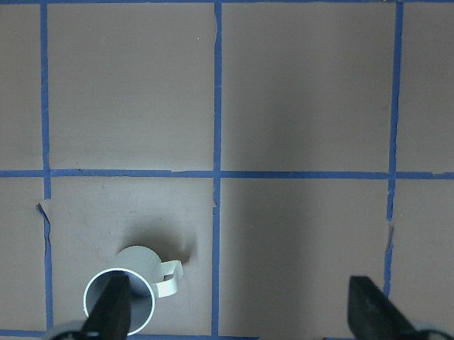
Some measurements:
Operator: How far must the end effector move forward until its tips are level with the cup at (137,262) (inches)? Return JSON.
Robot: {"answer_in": 10.8}
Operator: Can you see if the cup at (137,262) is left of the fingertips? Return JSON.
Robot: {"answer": true}
